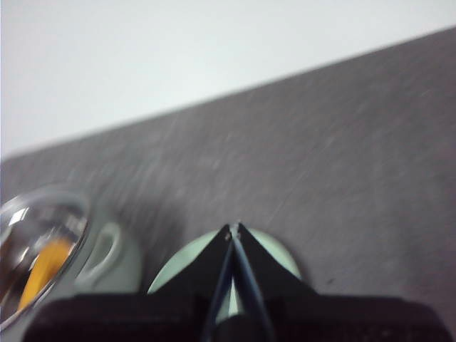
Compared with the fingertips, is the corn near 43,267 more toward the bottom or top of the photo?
The corn near 43,267 is closer to the bottom edge than the fingertips.
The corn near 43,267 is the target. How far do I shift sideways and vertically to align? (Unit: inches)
Move the gripper 10.0 inches left and 8.0 inches down.
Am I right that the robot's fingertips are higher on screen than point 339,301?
Yes.
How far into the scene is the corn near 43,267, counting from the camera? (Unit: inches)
I'd estimate 16.9 inches.
